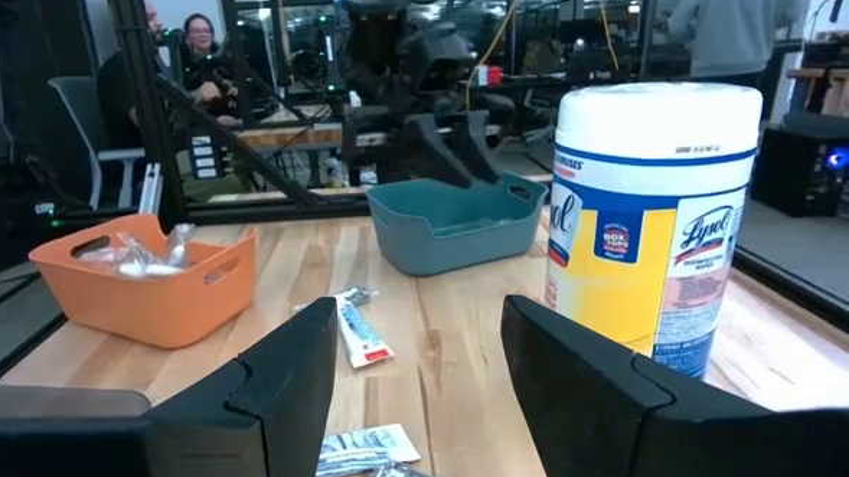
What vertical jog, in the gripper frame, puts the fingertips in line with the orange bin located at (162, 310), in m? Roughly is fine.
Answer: Down by 0.14 metres.
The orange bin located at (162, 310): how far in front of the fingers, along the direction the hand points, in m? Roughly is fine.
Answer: 0.27 metres.
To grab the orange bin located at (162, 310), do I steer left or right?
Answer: Left.
